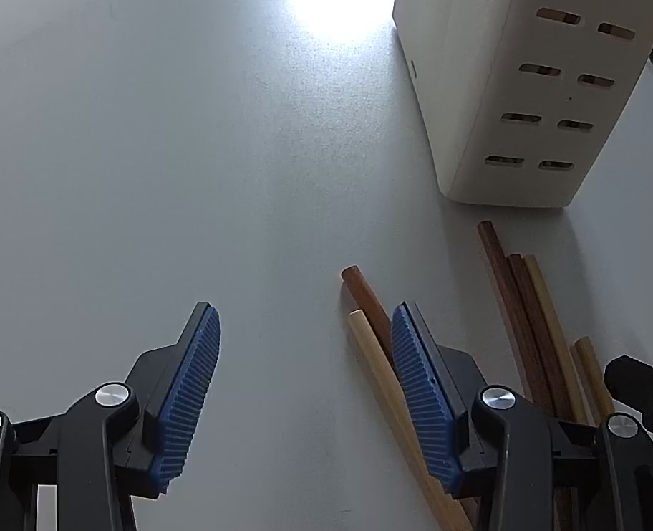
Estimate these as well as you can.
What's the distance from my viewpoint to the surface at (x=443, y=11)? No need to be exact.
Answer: About 184 millimeters
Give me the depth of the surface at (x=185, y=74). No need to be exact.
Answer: About 256 millimeters
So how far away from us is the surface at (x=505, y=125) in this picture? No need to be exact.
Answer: About 163 millimeters
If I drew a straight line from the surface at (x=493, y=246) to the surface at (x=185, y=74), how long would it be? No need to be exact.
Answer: About 213 millimeters
